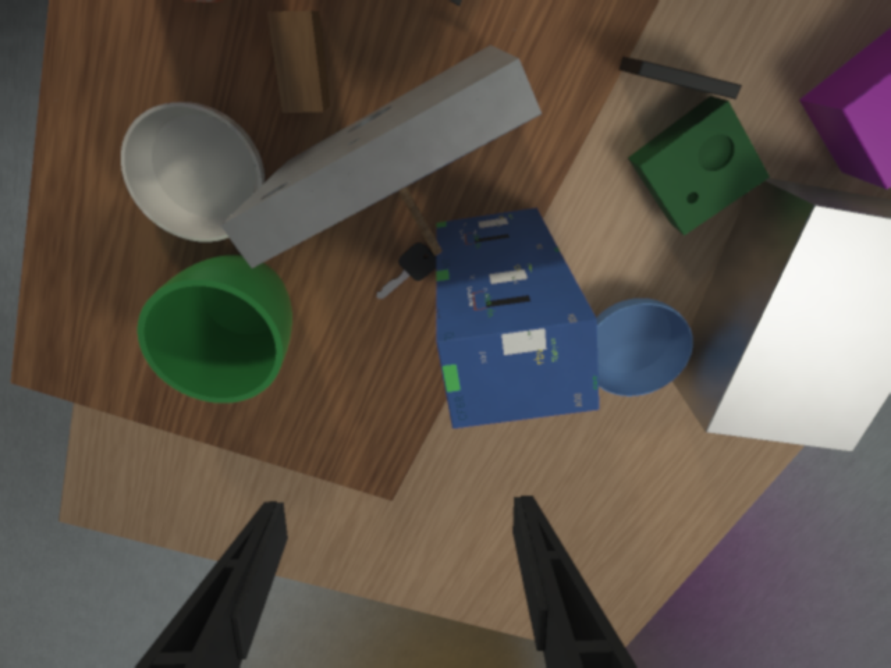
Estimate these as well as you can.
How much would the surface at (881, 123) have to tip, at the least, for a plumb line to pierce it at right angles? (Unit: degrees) About 0°.
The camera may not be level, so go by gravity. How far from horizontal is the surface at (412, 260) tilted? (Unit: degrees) About 0°.
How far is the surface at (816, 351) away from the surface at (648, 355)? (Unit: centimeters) About 12.1 centimeters.
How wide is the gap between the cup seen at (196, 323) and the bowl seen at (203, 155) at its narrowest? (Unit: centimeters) About 1.3 centimeters.
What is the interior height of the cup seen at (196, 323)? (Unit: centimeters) About 7.3 centimeters.
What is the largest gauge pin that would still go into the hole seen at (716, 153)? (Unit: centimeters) About 2.4 centimeters.
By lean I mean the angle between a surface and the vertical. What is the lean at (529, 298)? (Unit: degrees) About 0°.
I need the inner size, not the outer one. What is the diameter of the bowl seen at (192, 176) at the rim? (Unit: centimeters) About 8.7 centimeters.
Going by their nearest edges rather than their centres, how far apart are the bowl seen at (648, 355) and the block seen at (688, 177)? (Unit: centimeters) About 5.4 centimeters.
